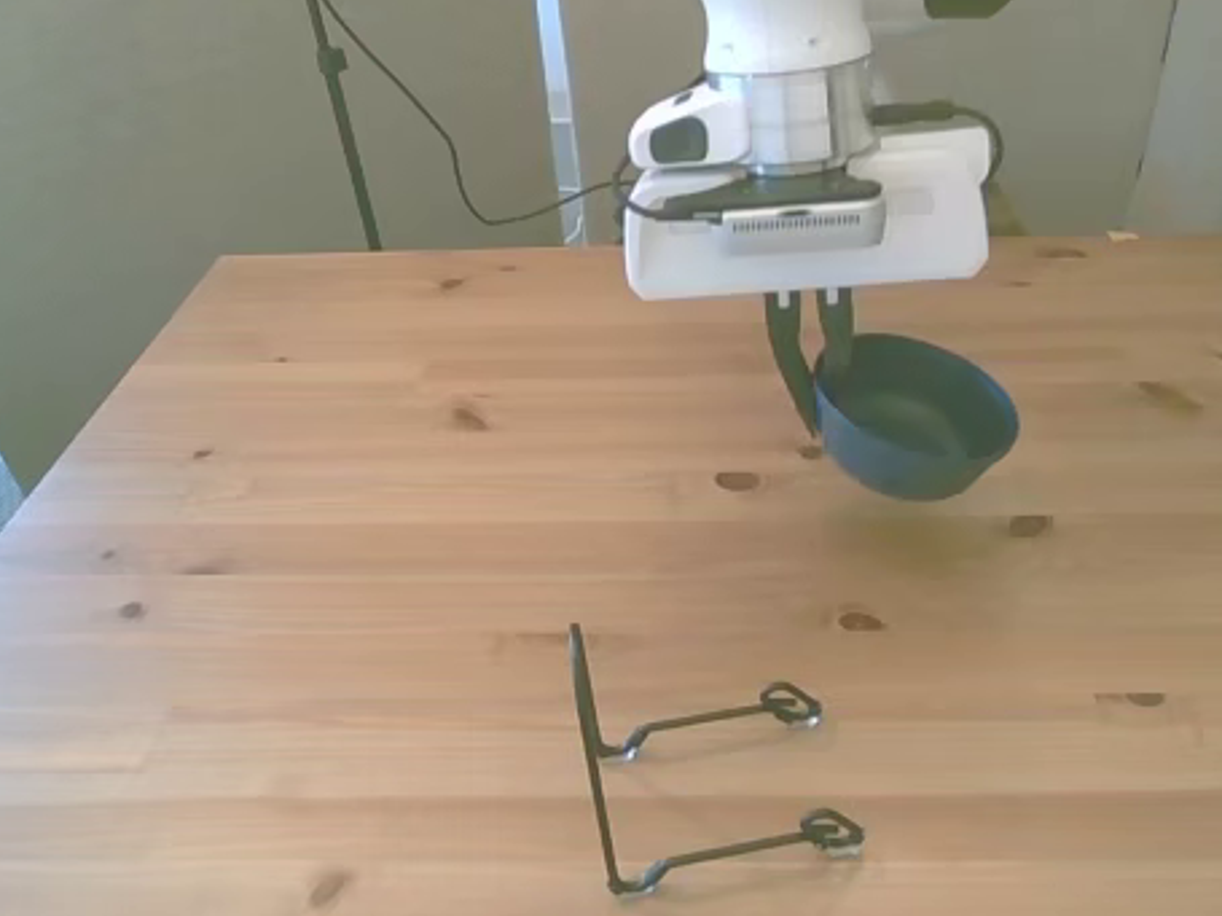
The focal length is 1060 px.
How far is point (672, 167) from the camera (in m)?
0.55
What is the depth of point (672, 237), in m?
0.58
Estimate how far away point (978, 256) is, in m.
0.57
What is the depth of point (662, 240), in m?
0.59
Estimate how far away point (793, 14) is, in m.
0.51
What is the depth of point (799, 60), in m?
0.52
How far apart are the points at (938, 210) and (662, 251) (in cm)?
15.1
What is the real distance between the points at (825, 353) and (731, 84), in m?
0.17
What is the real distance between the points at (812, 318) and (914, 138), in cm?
11.5
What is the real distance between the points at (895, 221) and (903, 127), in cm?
5.0
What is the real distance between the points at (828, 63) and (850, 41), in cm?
1.8
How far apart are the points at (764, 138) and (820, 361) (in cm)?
14.5
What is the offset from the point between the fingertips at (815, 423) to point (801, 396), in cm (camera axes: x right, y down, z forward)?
-1.0, -1.8, -1.9
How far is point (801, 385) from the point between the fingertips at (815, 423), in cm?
3.4
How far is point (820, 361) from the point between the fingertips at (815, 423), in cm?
4.8
